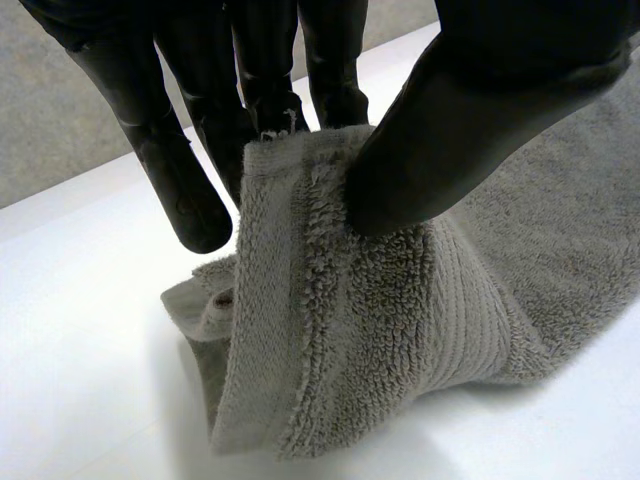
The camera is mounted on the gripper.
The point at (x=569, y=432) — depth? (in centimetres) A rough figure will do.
18
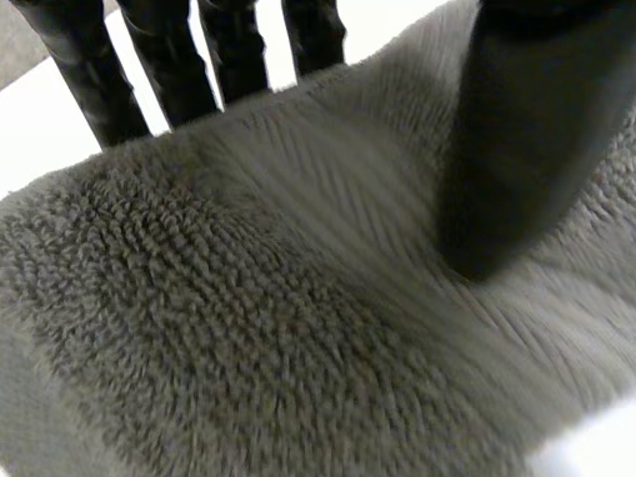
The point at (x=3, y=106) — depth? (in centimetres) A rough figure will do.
47
